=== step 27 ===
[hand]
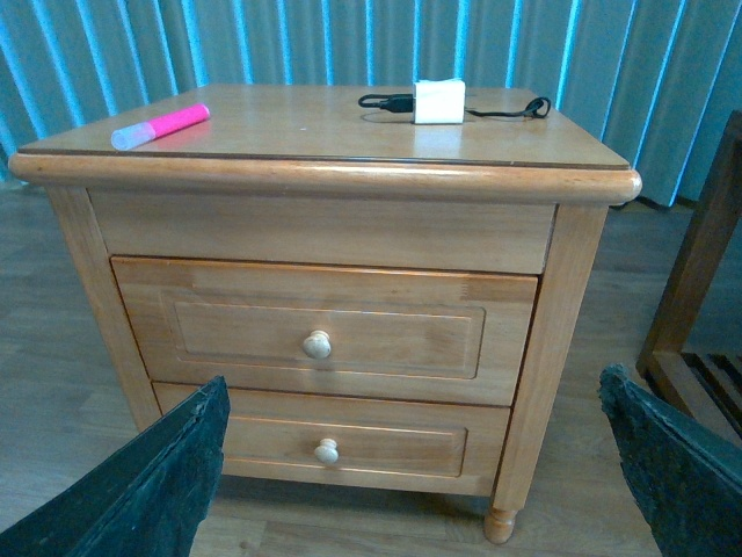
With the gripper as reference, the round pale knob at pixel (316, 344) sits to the left.
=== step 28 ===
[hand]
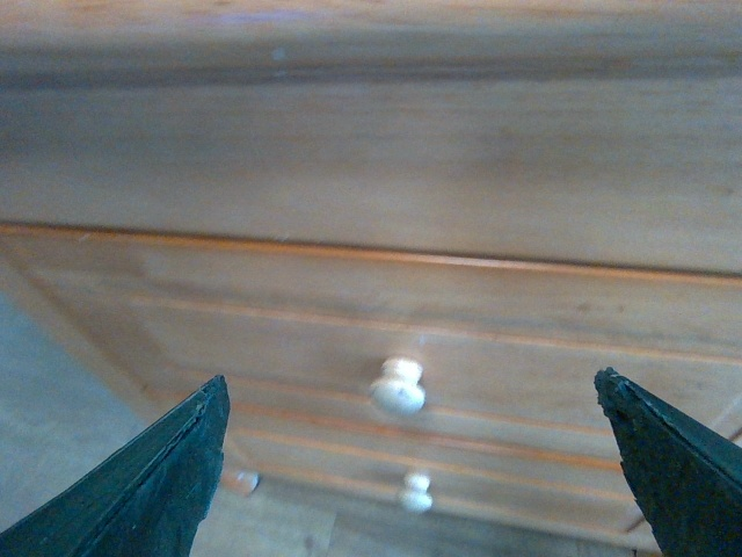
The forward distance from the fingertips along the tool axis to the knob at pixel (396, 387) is 7.7 cm.
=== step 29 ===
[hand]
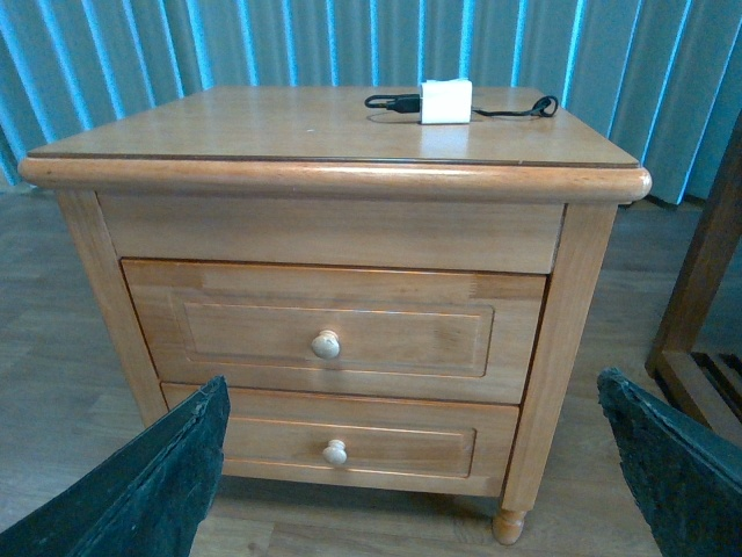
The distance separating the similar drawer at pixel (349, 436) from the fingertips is 42.5 cm.
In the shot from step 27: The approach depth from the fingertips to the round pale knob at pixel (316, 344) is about 26.1 cm.
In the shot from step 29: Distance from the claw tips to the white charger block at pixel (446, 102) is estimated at 38.4 cm.
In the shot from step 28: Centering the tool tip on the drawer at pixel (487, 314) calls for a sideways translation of 3.4 cm to the right.
